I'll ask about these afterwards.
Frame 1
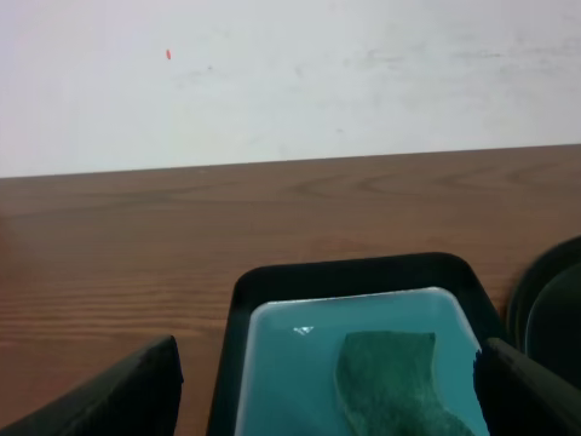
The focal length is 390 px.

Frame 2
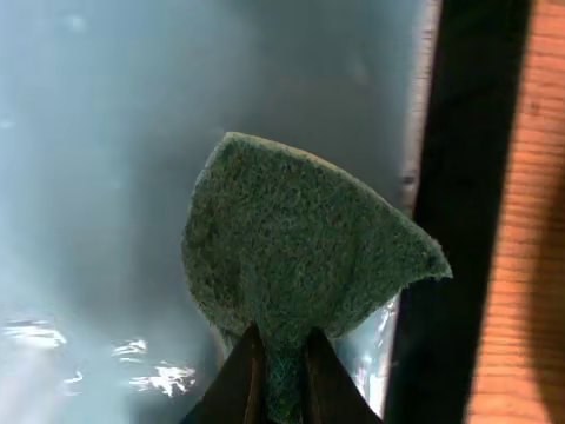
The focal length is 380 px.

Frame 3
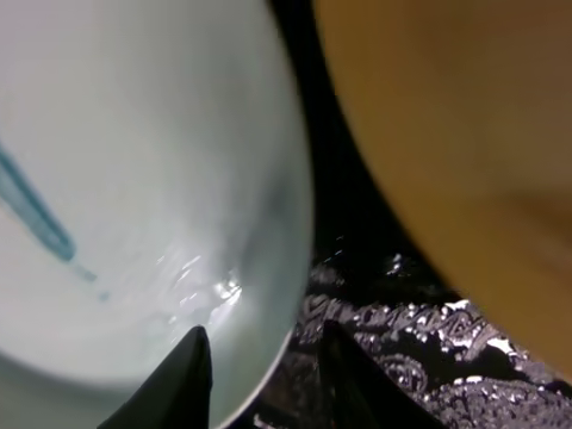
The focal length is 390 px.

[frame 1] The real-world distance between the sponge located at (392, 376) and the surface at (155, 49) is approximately 19.9 inches.
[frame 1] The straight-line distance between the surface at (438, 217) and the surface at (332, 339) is 8.4 inches.
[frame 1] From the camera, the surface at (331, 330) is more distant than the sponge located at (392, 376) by 2.6 inches.
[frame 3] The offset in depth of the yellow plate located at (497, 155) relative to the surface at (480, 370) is -0.8 inches.
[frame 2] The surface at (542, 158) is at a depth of 5.1 inches.
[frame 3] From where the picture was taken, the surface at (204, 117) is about 3.6 inches away.
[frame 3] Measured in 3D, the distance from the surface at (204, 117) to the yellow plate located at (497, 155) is 2.5 inches.
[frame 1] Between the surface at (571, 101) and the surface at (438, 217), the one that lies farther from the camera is the surface at (571, 101).
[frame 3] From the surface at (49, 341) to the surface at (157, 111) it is 3.8 inches.
